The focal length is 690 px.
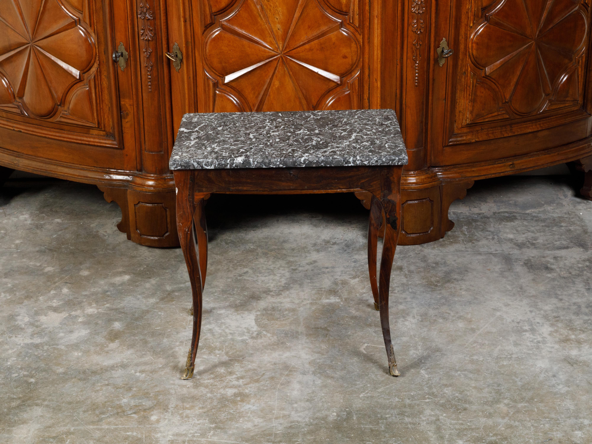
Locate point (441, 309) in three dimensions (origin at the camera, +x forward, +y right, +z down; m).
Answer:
(2.52, 0.53, 0.32)

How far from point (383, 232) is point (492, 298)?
2.07ft

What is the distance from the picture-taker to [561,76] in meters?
3.10

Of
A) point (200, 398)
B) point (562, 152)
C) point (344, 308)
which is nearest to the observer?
point (200, 398)

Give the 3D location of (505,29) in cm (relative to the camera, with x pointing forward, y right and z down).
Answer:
(287, 87, -80)

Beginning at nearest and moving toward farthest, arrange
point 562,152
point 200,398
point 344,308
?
point 200,398 < point 344,308 < point 562,152

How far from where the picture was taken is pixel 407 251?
2973mm

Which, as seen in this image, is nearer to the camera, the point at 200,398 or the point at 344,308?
the point at 200,398

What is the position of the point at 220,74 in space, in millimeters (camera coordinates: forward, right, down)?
(2855, -310, -608)

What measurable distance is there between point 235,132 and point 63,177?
4.30 feet

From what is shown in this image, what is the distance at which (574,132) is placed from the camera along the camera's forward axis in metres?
3.25

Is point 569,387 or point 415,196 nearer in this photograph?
point 569,387

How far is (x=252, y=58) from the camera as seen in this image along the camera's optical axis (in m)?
2.82

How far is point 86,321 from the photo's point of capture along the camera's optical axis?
2479 millimetres

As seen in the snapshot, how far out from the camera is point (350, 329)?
7.92 ft

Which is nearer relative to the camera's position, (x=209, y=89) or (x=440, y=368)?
(x=440, y=368)

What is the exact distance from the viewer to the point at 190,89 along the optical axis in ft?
9.43

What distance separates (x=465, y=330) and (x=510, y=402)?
0.41 meters

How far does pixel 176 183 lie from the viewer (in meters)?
1.96

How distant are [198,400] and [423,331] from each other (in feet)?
2.68

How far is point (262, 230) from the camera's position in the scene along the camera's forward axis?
3.22 m

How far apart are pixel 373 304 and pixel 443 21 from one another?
3.87ft

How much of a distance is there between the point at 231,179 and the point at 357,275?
3.24 feet
